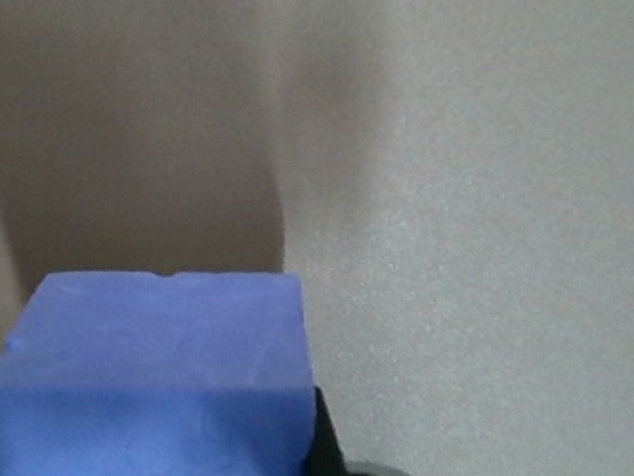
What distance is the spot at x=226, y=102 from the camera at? approx. 0.179 m
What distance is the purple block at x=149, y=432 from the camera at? approx. 0.123 m
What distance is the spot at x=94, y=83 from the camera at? approx. 0.175 m
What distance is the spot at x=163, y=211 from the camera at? approx. 0.189 m
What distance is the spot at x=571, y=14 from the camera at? approx. 0.176 m
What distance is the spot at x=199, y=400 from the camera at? approx. 0.123 m
